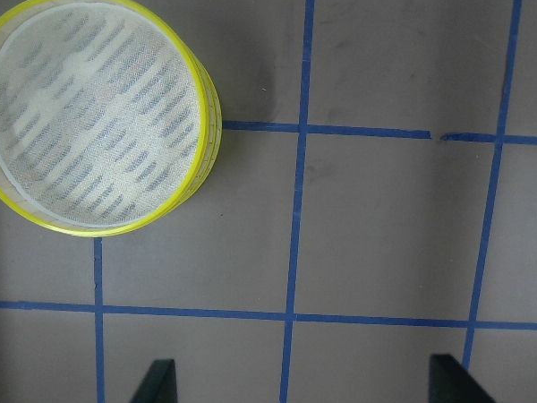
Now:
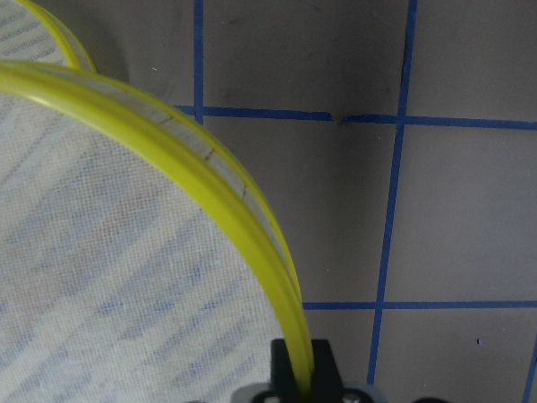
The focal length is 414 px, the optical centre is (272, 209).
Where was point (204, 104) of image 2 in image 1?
[308, 122]
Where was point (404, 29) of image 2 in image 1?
[505, 51]
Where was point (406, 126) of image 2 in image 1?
[505, 145]
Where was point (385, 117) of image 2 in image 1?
[484, 136]
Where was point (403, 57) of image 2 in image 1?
[503, 78]
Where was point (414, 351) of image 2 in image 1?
[506, 374]
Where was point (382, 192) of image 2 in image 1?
[478, 210]
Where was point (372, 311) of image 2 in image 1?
[464, 330]
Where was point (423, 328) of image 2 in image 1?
[516, 350]
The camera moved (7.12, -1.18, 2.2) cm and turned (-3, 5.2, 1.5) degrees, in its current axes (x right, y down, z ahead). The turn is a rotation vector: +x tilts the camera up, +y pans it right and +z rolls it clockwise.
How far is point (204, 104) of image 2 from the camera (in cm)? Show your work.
In image 1: (308, 122)
Lens distortion: small
With the camera's turn undone = (308, 122) rotated by (3, -5.2, -1.5) degrees = (268, 99)
Shift in x = 268 - 204 = 64 px
Pixels from centre = 268 - 272 = -4 px
Depth = (focal length · move right - pixels from centre · move ahead) / shift = (414 · 7.12 - (-4) · 2.2) / 64 = (2947.68 - (-8.8)) / 64 = 2956.48 / 64 = 46.2 cm
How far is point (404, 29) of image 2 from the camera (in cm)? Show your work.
In image 1: (505, 51)
Lens distortion: small
With the camera's turn undone = (505, 51) rotated by (3, -5.2, -1.5) degrees = (458, 28)
Shift in x = 458 - 404 = 54 px
Pixels from centre = 458 - 272 = 186 px
Depth = (focal length · move right - pixels from centre · move ahead) / shift = (414 · 7.12 - 186 · 2.2) / 54 = (2947.68 - 409.2) / 54 = 2538.48 / 54 = 47.0 cm
